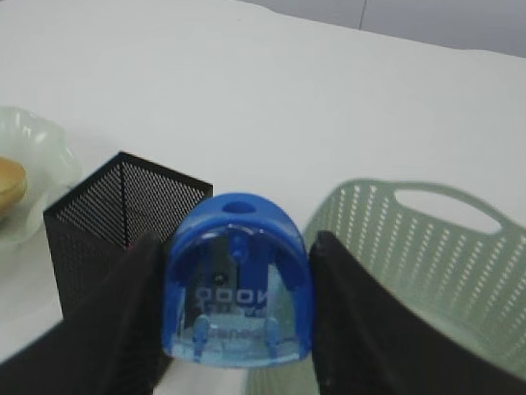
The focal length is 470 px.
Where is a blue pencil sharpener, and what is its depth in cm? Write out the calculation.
Position in the image: (237, 280)
Edge pixels: (236, 367), (240, 193)
Size in pixels = √((240 - 236)² + (367 - 193)²) = 174 px
Actual size ≈ 4.2 cm
Depth = focal length · actual size / size in pixels = 470 · 4.2 / 174 = 11.3 cm
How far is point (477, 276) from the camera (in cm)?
35.1
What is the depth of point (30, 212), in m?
0.387
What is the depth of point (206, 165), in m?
0.490
